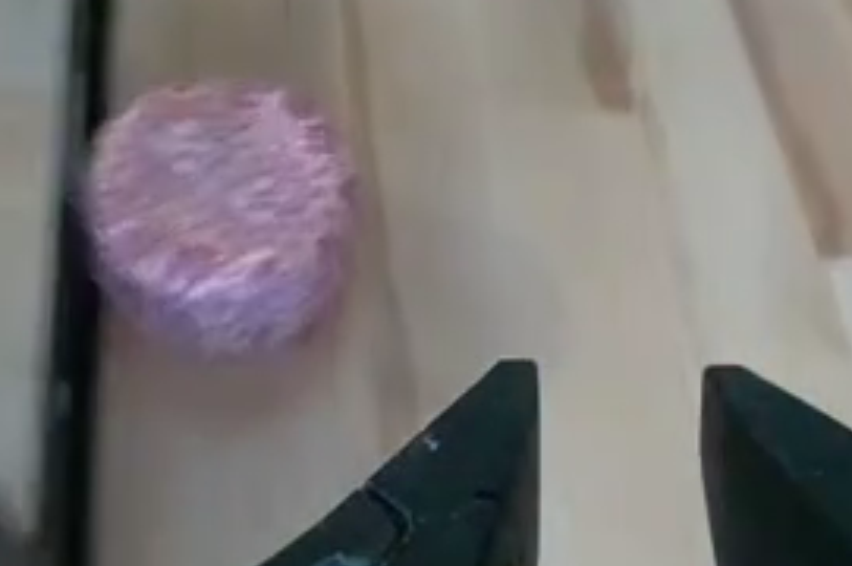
how wide would u say the lone pink holder is
Measure in mm. Return JSON.
Answer:
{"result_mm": 57}
How far does the lone pink holder lie from the point of view of this shot in mm? Return JSON.
Answer:
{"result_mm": 229}
